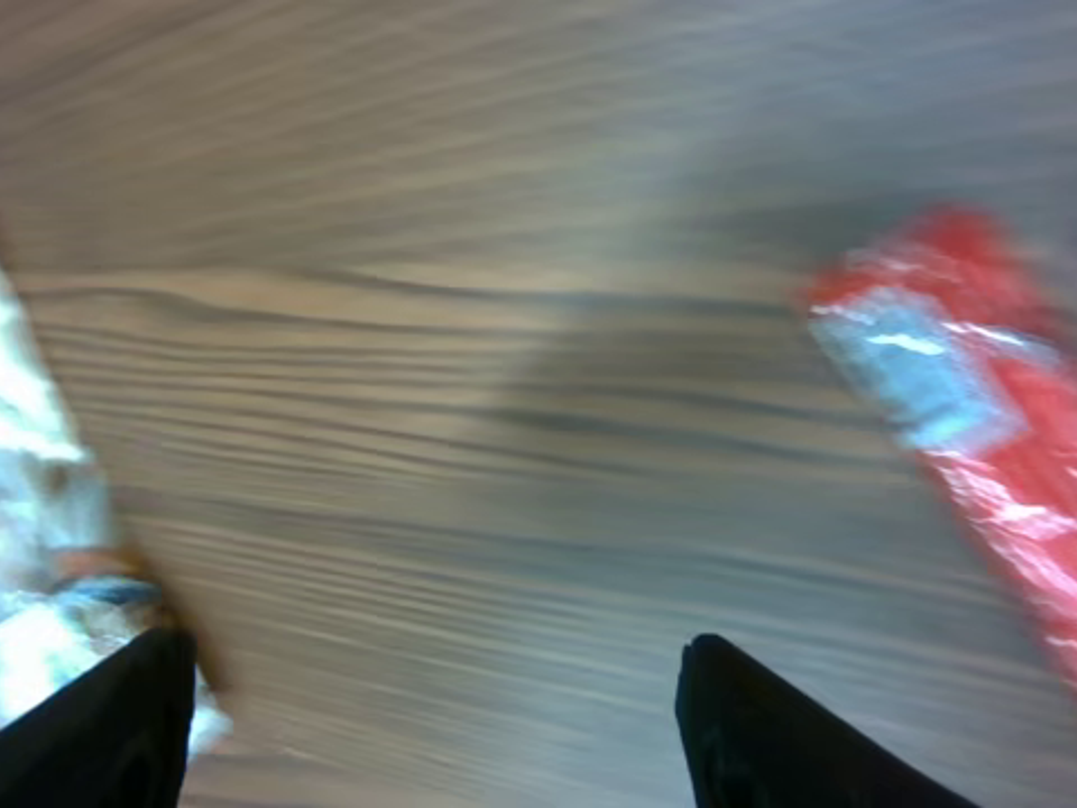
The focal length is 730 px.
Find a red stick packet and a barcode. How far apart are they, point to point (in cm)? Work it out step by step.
Red stick packet: pixel (930, 322), depth ≈ 14.7 cm
Barcode: pixel (885, 337), depth ≈ 15.2 cm
Difference in the image plane ≈ 0.7 cm
Depth difference = 15.2 - 14.7 = 0.5 cm
Total distance = √(difference in the image plane² + depth difference²) = √(0.7² + 0.5²) = 0.9 cm
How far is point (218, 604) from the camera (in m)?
0.244
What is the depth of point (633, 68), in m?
0.162
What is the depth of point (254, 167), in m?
0.204
